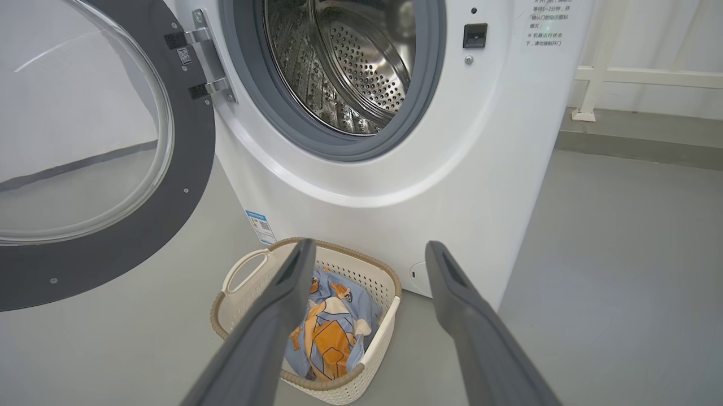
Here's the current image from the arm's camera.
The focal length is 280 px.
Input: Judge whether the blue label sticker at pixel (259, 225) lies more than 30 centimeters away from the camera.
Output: Yes.
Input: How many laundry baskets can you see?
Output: There is one basket.
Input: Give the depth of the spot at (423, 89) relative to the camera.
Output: 31.2 centimeters.
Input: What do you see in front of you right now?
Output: I see a white front-loading washing machine with its door open and a basket with blue and orange fabric on the floor in front of it.
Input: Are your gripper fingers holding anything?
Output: No, nothing.
